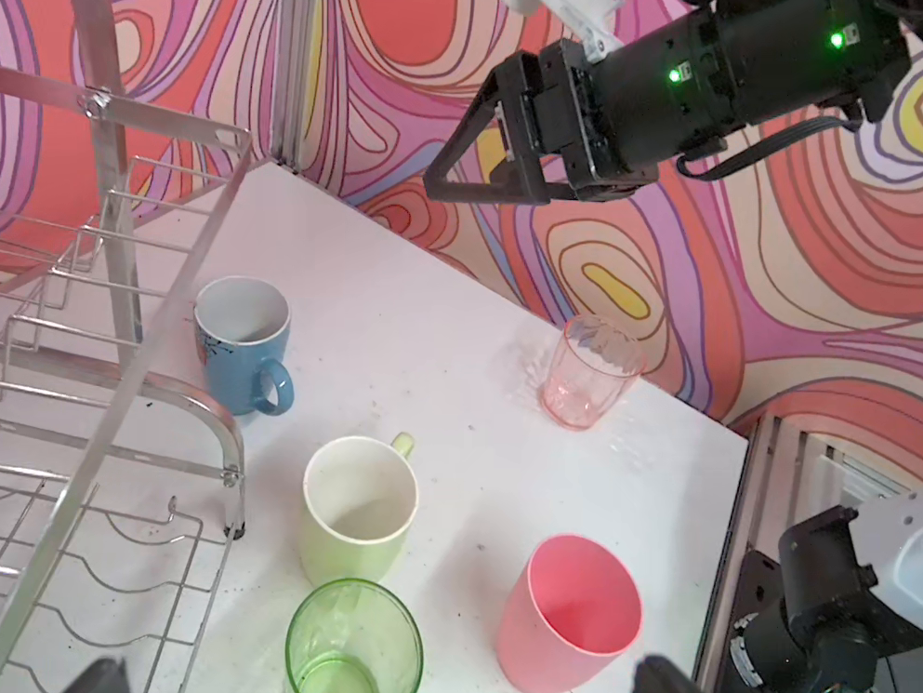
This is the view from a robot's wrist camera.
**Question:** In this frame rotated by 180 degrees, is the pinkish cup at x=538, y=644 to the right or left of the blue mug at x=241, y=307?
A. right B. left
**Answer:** B

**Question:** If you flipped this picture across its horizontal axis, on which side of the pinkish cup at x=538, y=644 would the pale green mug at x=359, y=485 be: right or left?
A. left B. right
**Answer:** A

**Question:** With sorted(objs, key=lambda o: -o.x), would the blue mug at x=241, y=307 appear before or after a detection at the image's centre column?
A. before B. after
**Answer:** B

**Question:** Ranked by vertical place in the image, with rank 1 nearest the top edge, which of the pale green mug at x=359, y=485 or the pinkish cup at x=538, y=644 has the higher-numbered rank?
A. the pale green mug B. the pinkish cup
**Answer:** B

